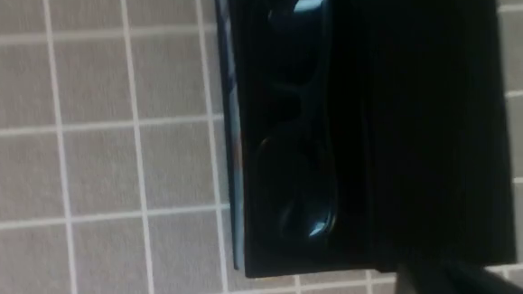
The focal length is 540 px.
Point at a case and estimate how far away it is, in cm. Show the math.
Position in the image: (414, 118)
Endpoints: (226, 126), (505, 108)
Span in pixels = sqrt((505 - 226)^2 + (126 - 108)^2) = 280 px
True span ≈ 13.7 cm
Distance = focal length * true span / span in pixels = 540 * 13.7 / 280 = 26.4 cm
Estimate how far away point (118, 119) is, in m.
0.28
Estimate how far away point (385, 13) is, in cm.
26.5
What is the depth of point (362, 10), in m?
0.27
